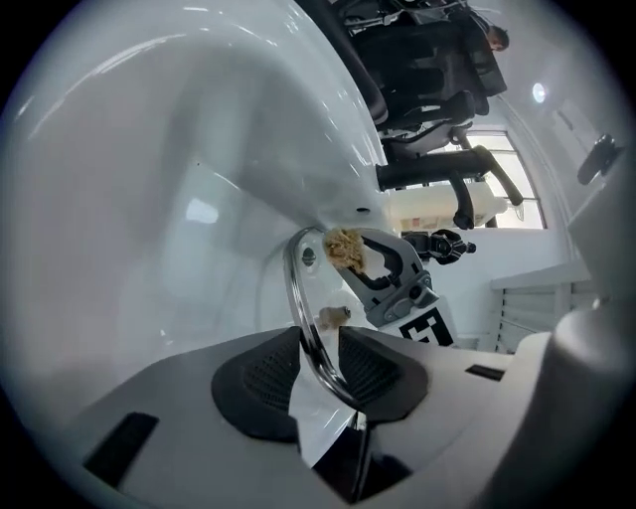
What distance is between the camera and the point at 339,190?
17.9 centimetres

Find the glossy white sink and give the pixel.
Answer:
[150,178]

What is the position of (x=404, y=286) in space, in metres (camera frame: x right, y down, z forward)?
(0.108, 0.042, 0.174)

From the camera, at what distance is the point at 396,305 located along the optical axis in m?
0.170

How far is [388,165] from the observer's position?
20.0 centimetres

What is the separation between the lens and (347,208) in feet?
0.705

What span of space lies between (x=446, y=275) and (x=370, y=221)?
11.697 ft

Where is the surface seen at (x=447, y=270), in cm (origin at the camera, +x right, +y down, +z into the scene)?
(271.4, 37.0, 262.7)

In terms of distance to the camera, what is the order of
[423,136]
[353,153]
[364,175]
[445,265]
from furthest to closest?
1. [445,265]
2. [423,136]
3. [364,175]
4. [353,153]

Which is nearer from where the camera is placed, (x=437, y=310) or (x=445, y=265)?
(x=437, y=310)

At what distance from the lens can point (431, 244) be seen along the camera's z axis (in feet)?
6.684

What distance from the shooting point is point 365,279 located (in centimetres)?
19.5

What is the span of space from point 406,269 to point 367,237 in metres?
0.067

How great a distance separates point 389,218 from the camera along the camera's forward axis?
0.275 m

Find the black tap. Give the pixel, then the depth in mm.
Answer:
(442, 170), 156 mm

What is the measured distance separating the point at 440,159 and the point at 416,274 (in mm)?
166

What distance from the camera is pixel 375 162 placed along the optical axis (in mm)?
199

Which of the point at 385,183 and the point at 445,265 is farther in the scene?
the point at 445,265

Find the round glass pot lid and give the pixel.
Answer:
(298,283)

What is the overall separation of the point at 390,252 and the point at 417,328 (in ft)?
0.322
